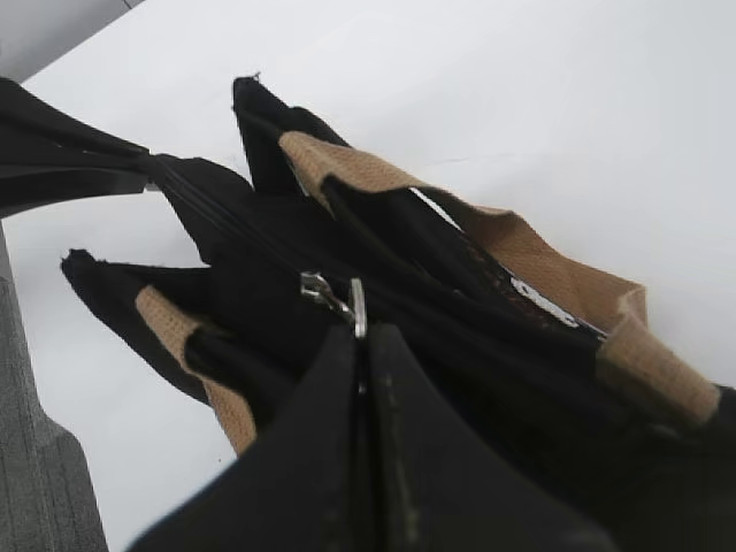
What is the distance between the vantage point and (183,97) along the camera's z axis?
1.655 feet

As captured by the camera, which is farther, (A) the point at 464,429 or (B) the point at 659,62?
(B) the point at 659,62

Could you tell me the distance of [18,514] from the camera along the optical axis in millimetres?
1125

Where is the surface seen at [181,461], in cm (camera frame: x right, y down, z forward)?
(-11.8, 12.9, 35.5)

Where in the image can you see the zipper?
[335,299]

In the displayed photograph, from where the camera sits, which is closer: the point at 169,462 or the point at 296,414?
the point at 296,414

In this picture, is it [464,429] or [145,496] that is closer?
[464,429]

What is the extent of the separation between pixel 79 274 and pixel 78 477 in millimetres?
1120

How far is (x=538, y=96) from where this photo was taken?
372 mm

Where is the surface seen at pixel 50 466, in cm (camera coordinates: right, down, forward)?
(-64.9, 42.7, 115.0)

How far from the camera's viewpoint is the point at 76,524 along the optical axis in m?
1.07

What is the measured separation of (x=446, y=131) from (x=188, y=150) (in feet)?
0.73

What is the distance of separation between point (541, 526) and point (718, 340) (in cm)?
26.8

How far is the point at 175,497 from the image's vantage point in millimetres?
346

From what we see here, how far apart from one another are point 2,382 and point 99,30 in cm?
98.2

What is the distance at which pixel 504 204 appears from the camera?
13.74 inches

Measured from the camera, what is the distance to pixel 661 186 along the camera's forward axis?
0.32 metres

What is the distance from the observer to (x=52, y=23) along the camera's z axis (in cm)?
63.1
